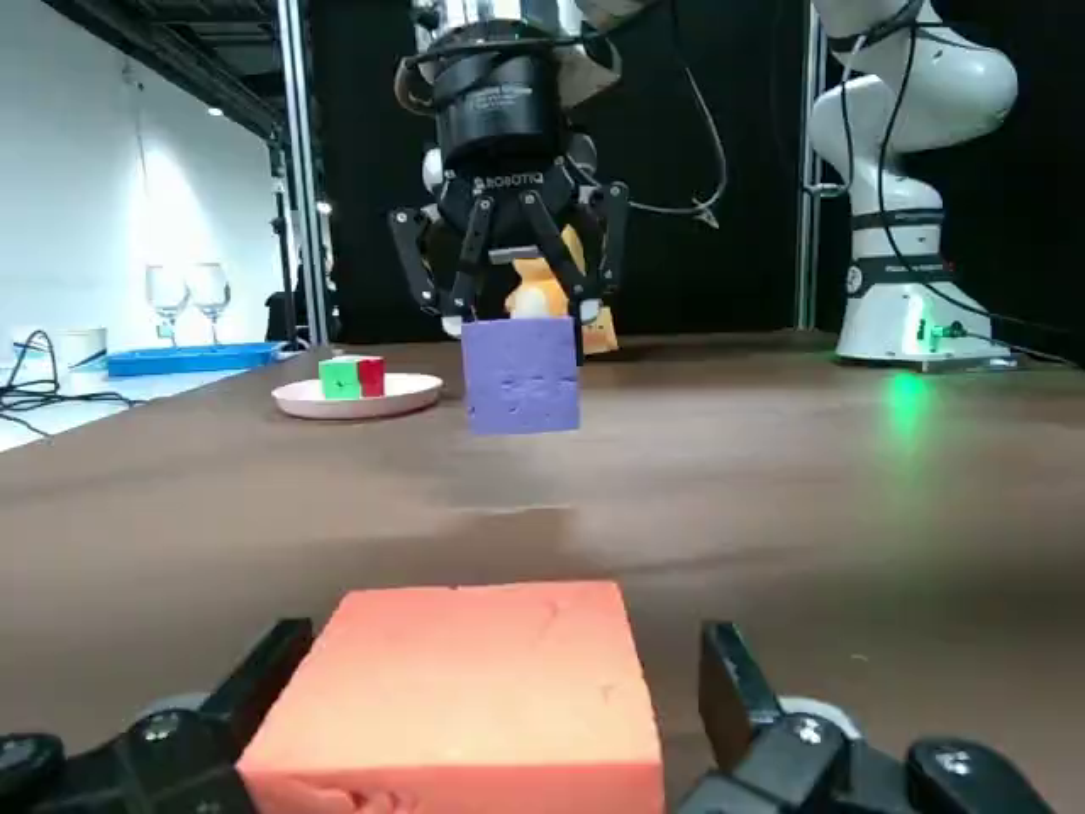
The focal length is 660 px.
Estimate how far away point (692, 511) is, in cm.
36.8
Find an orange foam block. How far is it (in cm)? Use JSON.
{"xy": [434, 699], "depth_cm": 11.1}
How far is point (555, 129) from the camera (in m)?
0.37
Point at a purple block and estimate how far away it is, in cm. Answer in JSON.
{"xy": [521, 373], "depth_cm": 31.8}
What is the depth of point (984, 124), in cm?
80.5
